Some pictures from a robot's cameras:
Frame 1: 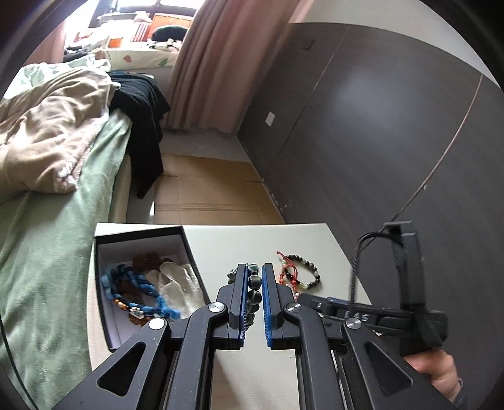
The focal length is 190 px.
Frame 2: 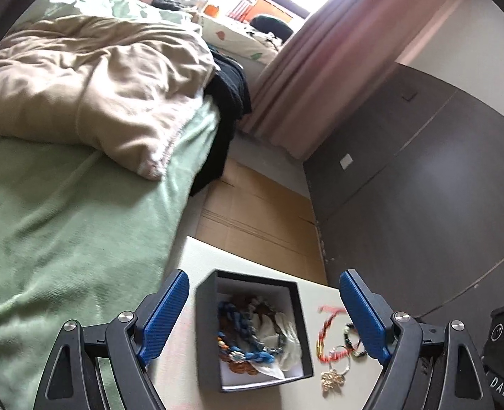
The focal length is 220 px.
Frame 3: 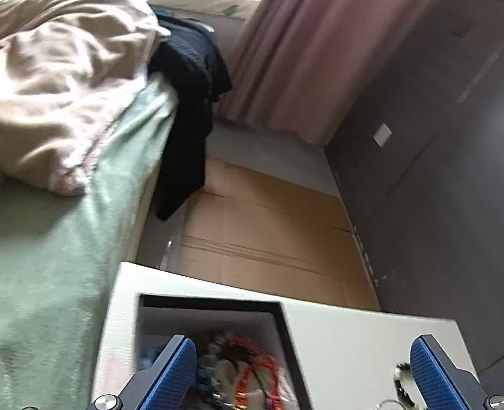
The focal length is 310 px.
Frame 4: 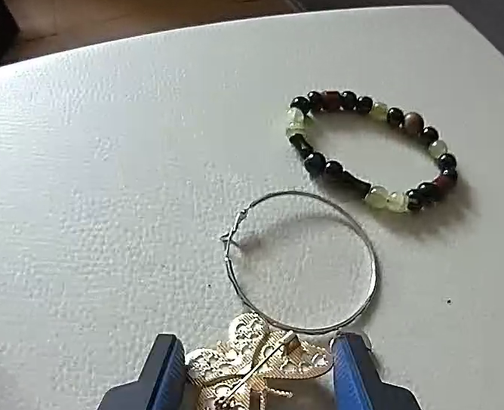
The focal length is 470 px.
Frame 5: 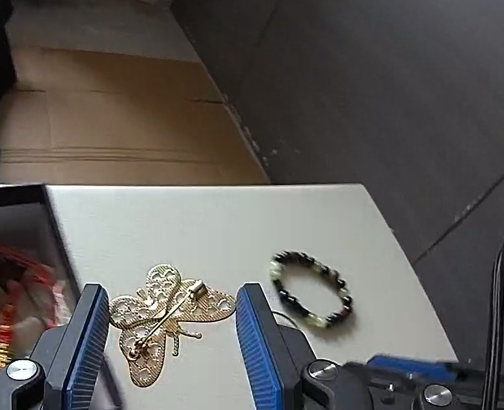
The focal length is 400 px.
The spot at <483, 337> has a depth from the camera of 60.1cm.
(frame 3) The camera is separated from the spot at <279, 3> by 117.2cm.
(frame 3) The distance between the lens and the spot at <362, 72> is 138.5cm.
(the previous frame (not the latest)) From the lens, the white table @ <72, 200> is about 15.1cm away.
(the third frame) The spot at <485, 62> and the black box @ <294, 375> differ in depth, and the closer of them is the black box @ <294, 375>.
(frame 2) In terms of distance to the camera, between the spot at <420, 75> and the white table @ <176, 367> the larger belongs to the spot at <420, 75>.
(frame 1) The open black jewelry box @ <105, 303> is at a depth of 13.1cm.
